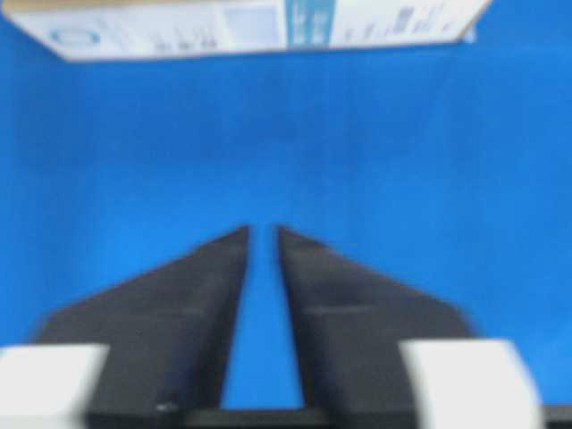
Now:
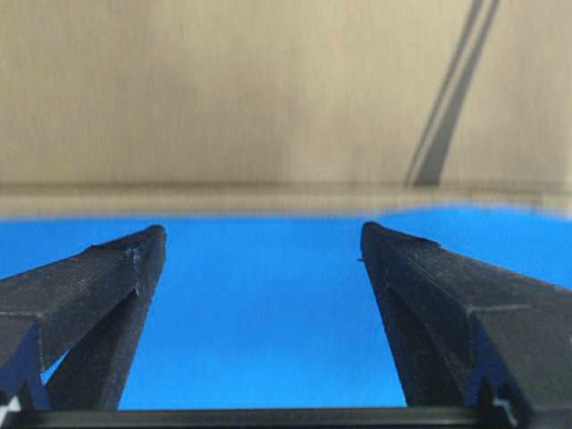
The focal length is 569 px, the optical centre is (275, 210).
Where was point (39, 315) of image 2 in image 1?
on the gripper
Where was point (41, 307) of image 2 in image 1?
on the gripper
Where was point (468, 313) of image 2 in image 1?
on the gripper
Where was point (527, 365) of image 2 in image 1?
on the gripper
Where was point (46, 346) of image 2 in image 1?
on the gripper
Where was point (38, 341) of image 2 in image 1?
on the gripper
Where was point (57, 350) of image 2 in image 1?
on the gripper
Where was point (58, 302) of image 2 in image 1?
on the gripper
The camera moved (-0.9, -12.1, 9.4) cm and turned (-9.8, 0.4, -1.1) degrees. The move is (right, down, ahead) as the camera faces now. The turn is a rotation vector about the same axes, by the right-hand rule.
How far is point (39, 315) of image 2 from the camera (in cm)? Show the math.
Same point in image 1: it moves with the camera, so can't triangulate
Estimated depth ≈ 8.7 cm
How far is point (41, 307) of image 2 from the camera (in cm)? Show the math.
Same point in image 1: it moves with the camera, so can't triangulate
Estimated depth ≈ 9.0 cm
